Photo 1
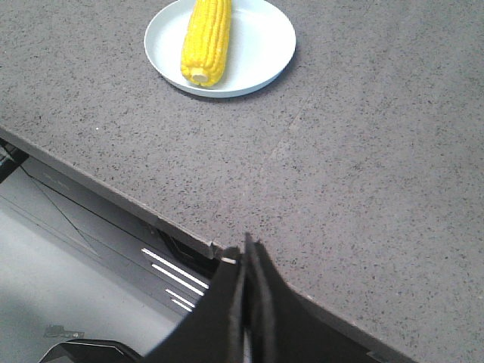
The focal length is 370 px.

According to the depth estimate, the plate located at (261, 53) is 46.9 cm from the camera.
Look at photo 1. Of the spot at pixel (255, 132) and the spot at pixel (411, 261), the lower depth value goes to the spot at pixel (411, 261).
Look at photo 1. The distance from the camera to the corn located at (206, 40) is 41.3 cm.
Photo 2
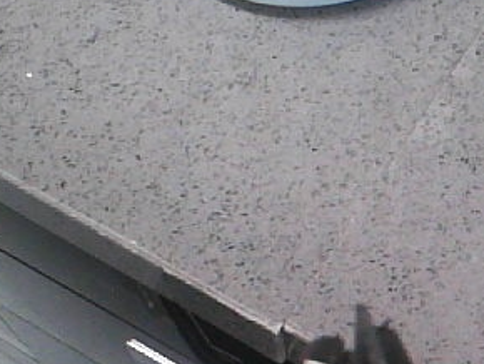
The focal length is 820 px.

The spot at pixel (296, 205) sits 36.7 cm from the camera.
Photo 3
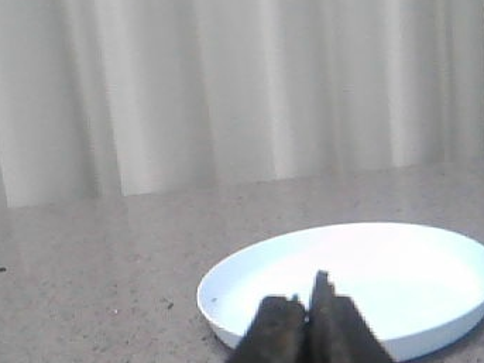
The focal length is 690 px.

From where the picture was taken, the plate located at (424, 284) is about 44.1 cm away.
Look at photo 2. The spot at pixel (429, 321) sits 33.3 cm from the camera.
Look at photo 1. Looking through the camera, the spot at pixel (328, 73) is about 45.8 cm away.
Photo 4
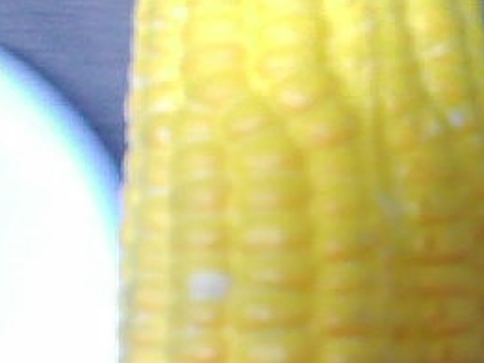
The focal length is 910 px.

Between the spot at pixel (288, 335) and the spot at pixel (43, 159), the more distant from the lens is the spot at pixel (43, 159).
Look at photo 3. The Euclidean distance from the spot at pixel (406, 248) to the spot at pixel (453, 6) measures 35.5 cm.
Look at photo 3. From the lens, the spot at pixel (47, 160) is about 79.5 cm away.
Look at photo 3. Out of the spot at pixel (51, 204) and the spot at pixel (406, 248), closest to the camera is the spot at pixel (406, 248).
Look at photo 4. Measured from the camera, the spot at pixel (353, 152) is 8.7 cm away.
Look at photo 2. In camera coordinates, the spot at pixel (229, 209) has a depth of 36.9 cm.
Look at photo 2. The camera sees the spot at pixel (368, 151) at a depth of 38.0 cm.
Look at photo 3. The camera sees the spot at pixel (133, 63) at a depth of 74.7 cm.
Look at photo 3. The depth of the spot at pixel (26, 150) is 78.7 cm.
